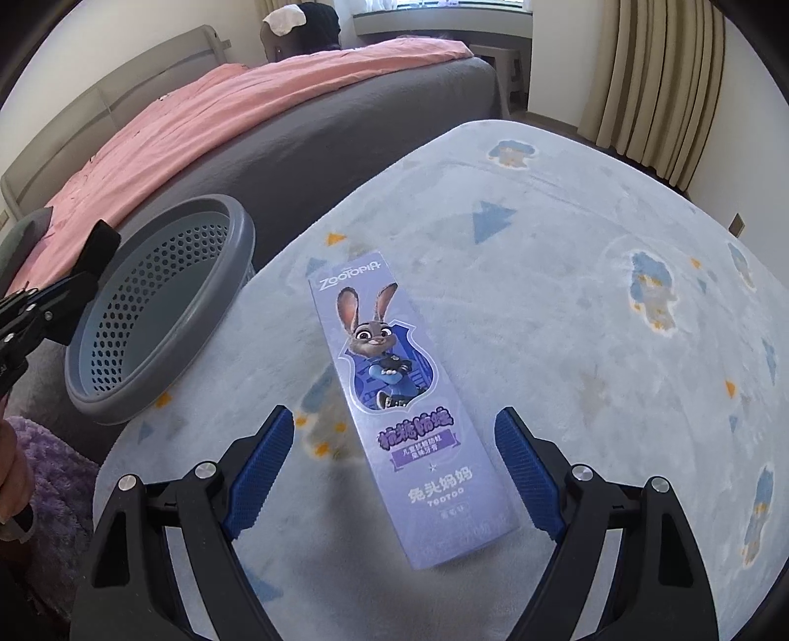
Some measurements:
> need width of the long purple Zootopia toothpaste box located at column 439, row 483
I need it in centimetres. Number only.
4.2
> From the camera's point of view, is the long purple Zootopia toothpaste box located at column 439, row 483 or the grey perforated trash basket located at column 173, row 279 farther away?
grey perforated trash basket
